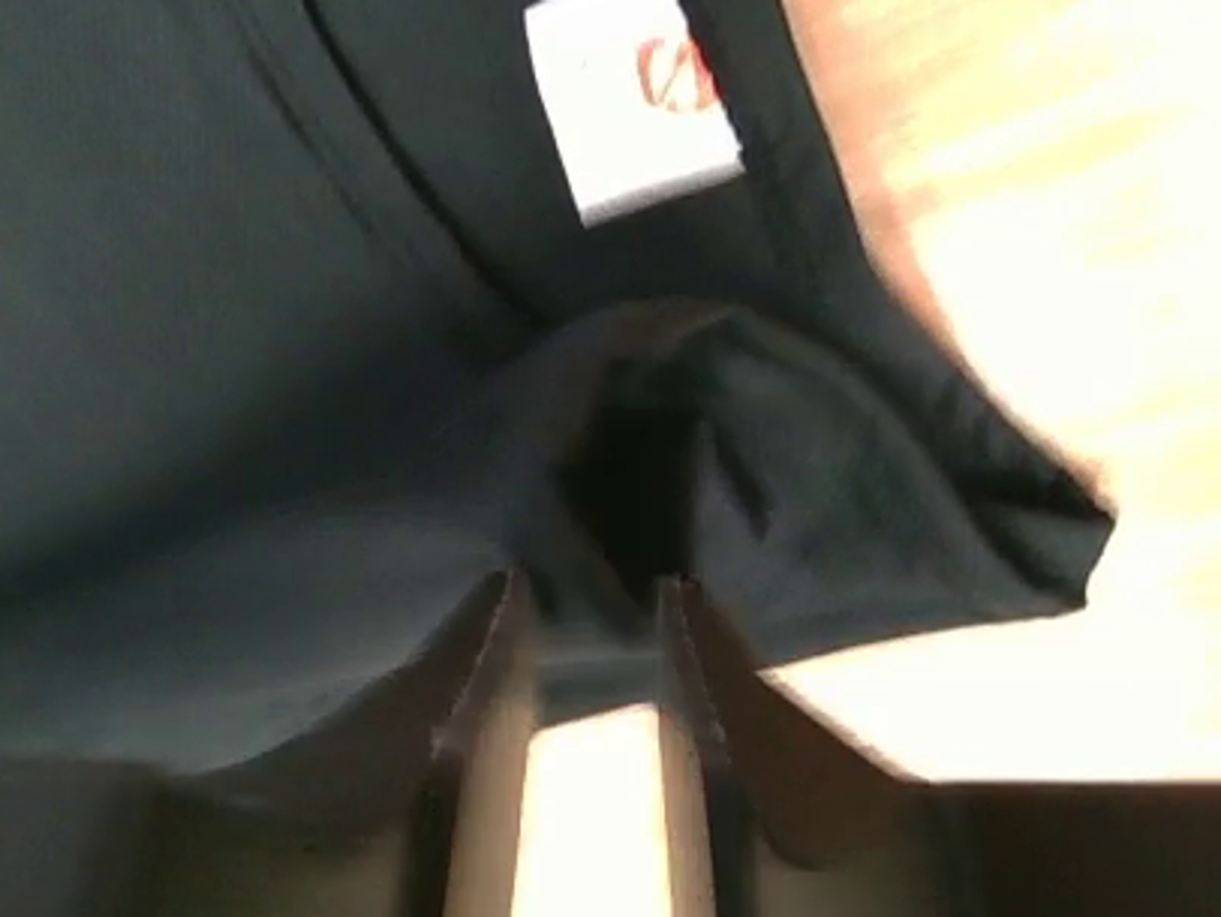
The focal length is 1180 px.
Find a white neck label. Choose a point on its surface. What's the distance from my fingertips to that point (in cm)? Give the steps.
Where the fingertips would meet: at (586, 604), depth ≈ 14.9 cm
White neck label: at (633, 88), depth ≈ 17.8 cm
Ahead = object depth − fingertip depth = 17.8 − 14.9 = 2.9 cm
Right of the fingertips ≈ 0.6 cm
Down from the fingertips ≈ -7.4 cm
Distance = √(ahead² + right² + down²) = √(2.9² + 0.6² + (-7.4)²) = 8.0 cm
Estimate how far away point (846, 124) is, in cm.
17.5
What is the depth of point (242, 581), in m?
0.246
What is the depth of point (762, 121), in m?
0.174
